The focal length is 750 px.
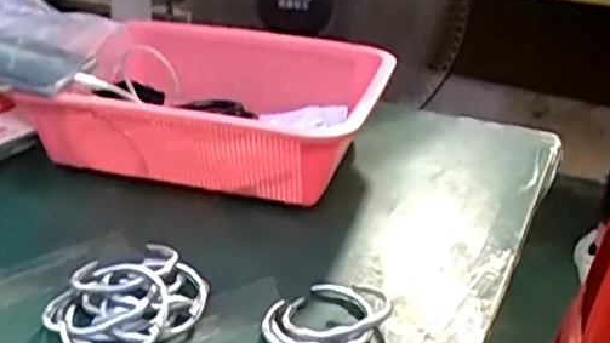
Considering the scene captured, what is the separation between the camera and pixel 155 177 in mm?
600

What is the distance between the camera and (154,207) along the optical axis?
0.579m

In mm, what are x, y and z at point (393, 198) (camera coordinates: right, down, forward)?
(72, 22, 605)

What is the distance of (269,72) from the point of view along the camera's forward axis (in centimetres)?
74.6

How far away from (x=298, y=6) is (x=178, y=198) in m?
0.326

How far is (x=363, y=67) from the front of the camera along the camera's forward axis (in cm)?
67.9

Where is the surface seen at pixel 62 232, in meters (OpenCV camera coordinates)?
(-0.182, 0.045, 0.555)

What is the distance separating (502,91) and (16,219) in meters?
1.649

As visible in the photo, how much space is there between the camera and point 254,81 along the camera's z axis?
75.7 centimetres

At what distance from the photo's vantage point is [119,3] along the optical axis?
2.450 feet

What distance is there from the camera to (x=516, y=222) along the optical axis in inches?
23.85

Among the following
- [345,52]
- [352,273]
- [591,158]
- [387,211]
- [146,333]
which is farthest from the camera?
[591,158]

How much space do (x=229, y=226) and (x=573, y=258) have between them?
1.489 m

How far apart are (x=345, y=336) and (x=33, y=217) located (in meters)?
0.277

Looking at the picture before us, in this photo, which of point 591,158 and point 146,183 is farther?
point 591,158

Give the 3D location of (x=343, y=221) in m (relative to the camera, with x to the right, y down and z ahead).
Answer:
(0.030, 0.039, 0.581)

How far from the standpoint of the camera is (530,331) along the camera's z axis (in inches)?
60.98

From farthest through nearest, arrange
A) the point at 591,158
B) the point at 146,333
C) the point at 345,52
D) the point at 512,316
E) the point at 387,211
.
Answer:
the point at 591,158
the point at 512,316
the point at 345,52
the point at 387,211
the point at 146,333

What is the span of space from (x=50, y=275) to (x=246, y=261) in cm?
13.2

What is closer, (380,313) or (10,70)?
(380,313)

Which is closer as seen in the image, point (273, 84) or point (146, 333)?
point (146, 333)

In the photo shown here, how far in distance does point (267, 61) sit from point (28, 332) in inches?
15.21

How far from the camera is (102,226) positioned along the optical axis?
0.560 metres
